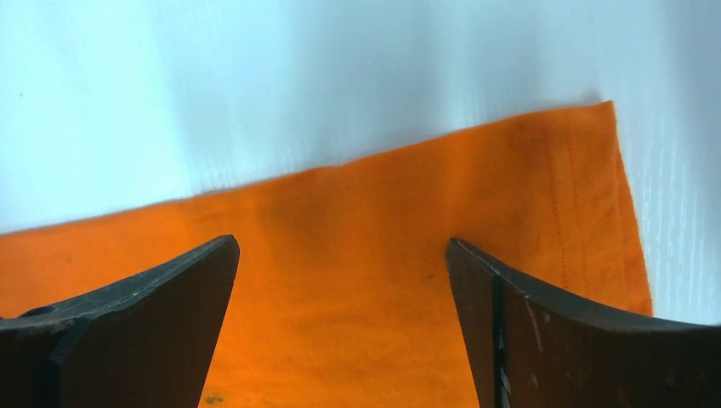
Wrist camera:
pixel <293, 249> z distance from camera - 17 centimetres
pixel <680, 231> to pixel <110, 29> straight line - 24 centimetres
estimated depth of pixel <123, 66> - 16 centimetres
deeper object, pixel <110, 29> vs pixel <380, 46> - pixel <110, 29>
